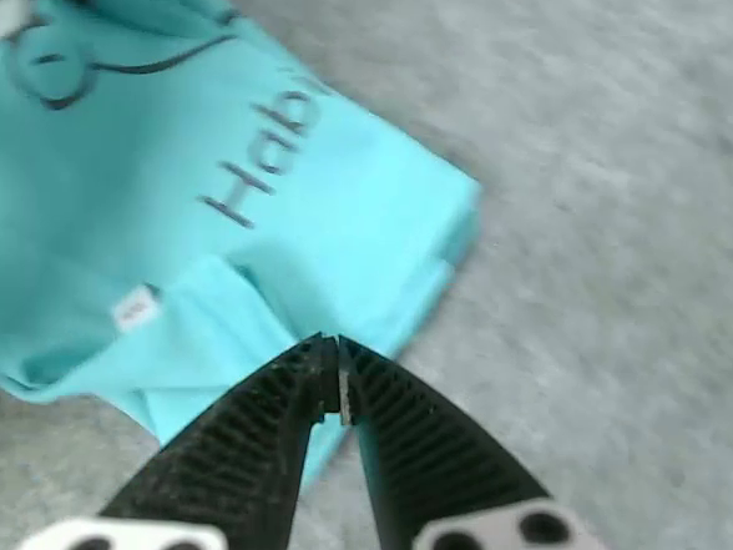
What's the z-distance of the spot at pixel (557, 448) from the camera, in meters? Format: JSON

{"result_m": 0.246}

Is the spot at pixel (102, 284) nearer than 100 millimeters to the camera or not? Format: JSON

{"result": false}

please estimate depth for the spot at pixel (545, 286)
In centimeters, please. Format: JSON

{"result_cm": 22.9}

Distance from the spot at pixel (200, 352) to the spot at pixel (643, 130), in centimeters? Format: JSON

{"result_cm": 18.7}

